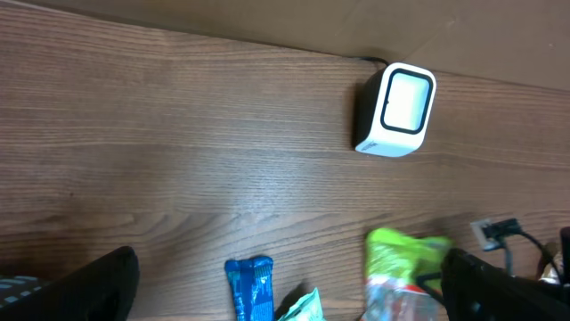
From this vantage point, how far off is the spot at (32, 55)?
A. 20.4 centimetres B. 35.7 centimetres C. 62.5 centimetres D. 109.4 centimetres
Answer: B.
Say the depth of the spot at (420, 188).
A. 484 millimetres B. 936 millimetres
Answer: A.
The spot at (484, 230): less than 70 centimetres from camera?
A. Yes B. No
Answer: A.
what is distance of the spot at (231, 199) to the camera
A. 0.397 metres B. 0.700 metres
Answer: A.
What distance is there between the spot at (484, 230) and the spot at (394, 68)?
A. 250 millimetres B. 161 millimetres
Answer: A.
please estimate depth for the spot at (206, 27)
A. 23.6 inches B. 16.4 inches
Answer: B.
